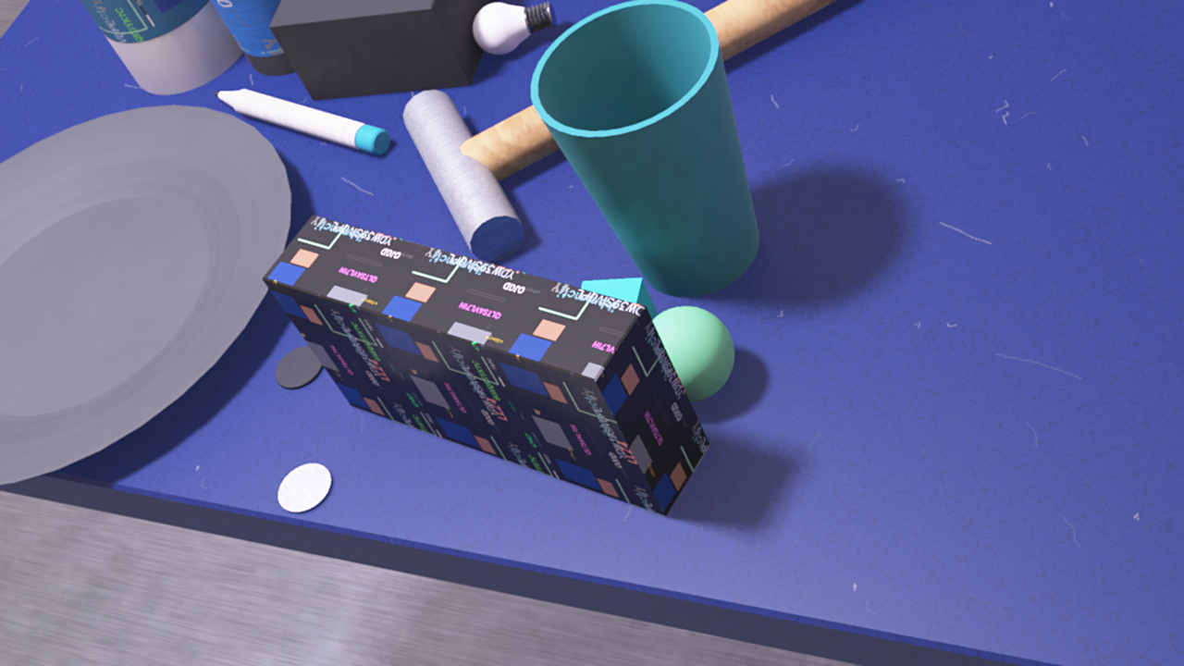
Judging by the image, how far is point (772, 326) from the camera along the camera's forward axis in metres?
0.740

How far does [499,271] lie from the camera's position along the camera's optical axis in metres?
0.680

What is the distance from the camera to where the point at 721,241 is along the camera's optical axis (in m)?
0.741

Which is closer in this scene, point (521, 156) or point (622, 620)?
point (521, 156)

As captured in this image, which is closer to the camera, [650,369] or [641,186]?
[650,369]

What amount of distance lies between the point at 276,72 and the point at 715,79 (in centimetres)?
36.5

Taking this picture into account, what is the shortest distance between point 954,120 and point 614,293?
0.581 feet

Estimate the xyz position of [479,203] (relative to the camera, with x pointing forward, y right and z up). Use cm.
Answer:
(81.0, -5.2, 6.1)

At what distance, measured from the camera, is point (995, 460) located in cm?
66.2

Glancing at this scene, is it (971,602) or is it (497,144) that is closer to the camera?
(971,602)

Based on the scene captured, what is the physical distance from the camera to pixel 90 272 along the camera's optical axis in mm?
907

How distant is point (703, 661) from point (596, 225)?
2.437 feet

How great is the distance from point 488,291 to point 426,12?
25.0cm

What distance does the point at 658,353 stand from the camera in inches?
25.97

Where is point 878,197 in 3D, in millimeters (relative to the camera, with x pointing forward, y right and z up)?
(768, 127, 60)

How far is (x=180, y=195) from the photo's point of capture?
922 mm

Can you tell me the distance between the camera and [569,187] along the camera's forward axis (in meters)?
0.836

